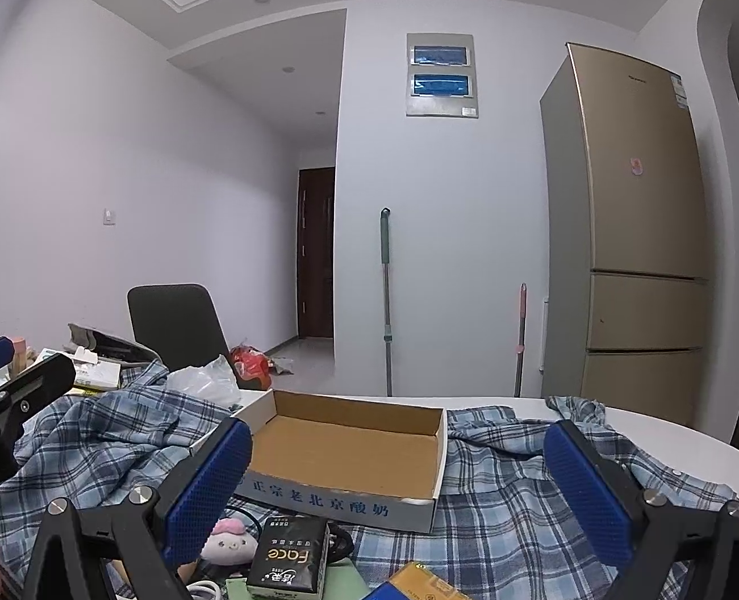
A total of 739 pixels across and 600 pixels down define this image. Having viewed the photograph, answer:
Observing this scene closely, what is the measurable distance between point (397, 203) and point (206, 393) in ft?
3.904

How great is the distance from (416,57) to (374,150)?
547 millimetres

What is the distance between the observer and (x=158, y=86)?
165.2cm

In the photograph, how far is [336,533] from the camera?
0.717 ft

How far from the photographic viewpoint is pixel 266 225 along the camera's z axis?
349.7cm

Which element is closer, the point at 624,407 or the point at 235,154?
the point at 624,407

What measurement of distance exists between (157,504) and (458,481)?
0.323 m

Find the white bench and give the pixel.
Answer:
(726, 452)

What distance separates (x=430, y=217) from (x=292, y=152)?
10.504 ft

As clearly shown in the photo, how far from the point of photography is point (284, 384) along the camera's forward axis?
2768 millimetres

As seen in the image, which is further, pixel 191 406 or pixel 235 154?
pixel 235 154

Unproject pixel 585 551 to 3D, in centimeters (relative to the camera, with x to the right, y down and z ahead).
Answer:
(16.5, 19.5, 17.9)

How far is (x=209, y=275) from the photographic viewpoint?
2560 millimetres

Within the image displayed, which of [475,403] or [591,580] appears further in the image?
[475,403]

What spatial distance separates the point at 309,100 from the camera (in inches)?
108.75

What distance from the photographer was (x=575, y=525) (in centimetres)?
21.1

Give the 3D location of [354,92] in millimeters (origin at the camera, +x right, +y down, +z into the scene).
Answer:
(-86, -983, 1446)

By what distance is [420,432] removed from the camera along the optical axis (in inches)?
16.21
